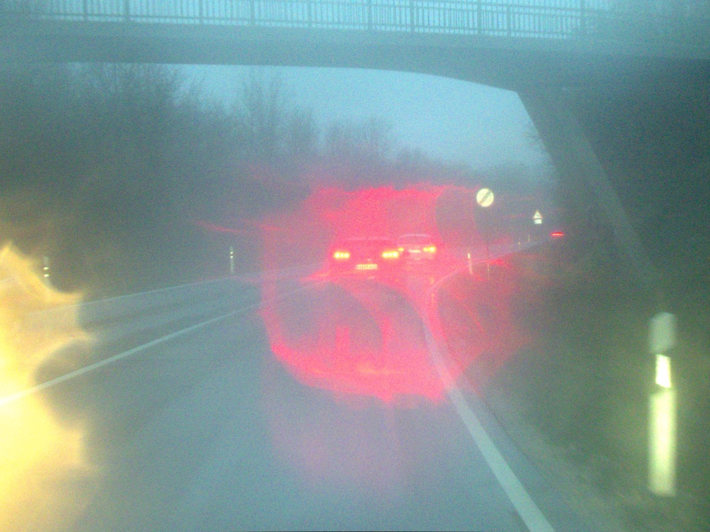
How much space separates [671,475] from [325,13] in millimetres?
21924

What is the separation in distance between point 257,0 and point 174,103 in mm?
47371

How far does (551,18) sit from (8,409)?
20.8 m

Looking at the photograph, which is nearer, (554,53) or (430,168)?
(554,53)

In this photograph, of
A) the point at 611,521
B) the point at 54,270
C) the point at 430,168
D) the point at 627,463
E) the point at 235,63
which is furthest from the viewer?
the point at 430,168

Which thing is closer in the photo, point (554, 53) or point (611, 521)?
point (611, 521)

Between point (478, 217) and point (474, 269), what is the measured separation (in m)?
1.64

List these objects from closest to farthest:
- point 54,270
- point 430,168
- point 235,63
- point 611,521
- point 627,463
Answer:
point 611,521 → point 627,463 → point 235,63 → point 54,270 → point 430,168

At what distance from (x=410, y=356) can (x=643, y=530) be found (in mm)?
26037

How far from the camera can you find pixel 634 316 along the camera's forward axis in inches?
355

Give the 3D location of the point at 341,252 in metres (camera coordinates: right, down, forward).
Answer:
(-0.31, -0.30, 34.14)

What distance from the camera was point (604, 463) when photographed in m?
10.6

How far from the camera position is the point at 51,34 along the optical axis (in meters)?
27.8

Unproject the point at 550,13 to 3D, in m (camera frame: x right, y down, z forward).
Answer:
(4.09, -5.26, 31.79)

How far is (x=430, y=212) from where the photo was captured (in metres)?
47.6

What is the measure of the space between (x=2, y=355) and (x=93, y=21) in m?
12.6

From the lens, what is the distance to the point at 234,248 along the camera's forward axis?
58805 mm

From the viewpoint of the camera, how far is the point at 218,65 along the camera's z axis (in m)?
30.4

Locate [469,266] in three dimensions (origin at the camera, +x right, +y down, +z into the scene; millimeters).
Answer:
(3584, 11, 47576)

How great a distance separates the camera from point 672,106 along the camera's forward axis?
4168 cm

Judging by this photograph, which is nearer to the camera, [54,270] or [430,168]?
[54,270]

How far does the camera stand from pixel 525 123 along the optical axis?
47.2 m

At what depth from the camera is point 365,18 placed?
98.8 ft
